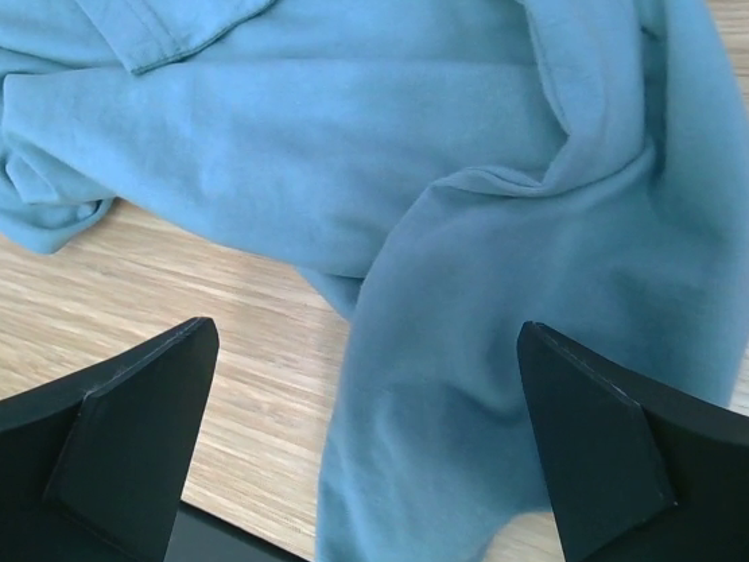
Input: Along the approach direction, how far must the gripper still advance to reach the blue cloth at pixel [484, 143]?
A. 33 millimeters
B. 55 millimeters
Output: B
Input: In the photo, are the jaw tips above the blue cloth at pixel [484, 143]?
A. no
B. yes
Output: A
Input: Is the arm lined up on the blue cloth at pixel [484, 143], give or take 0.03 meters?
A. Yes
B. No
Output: B
